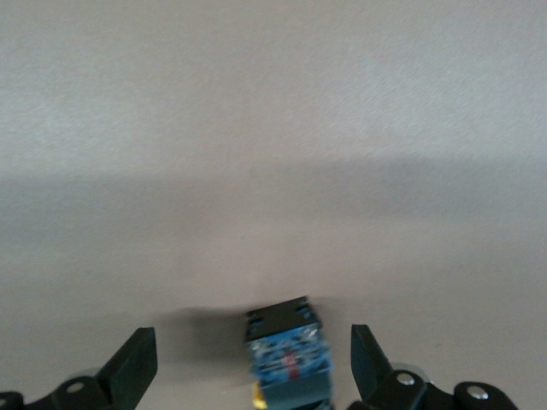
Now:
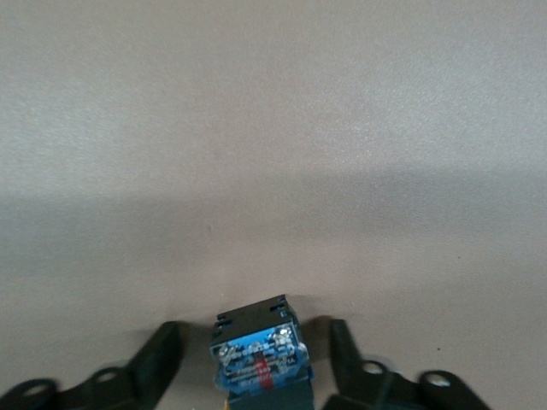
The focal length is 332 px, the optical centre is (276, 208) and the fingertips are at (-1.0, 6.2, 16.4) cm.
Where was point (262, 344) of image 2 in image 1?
[290, 341]
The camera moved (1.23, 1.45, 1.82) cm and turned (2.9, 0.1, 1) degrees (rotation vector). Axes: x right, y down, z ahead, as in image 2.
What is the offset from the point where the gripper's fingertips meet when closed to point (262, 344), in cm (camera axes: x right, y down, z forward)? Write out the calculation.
In image 1: (290, 341)
Lens distortion: small
With the camera's turn undone = (290, 341) rotated by (-2.9, -0.1, -1) degrees = (292, 361)
Shift in x = 292 - 262 = 30 px
Pixels from centre = 292 - 276 = 16 px
Depth = (focal length · move right - pixels from centre · move ahead) / shift = (332 · 1.23 - 16 · 1.82) / 30 = (408.36 - 29.12) / 30 = 379.24 / 30 = 12.6 cm
Right of the camera = (x - centre x) · depth / focal length = (262 - 276) · 12.6 / 332 = -0.5 cm
Down from the camera = (y - centre y) · depth / focal length = (344 - 208) · 12.6 / 332 = 5.2 cm
From the fingertips = (right, down, depth) - fingertips = (-0.5, 5.2, 12.6) - (-1.0, 6.2, 16.4) = (0.5, -1.0, -3.8) cm
If I closed now, would that point be between the fingertips? maybe
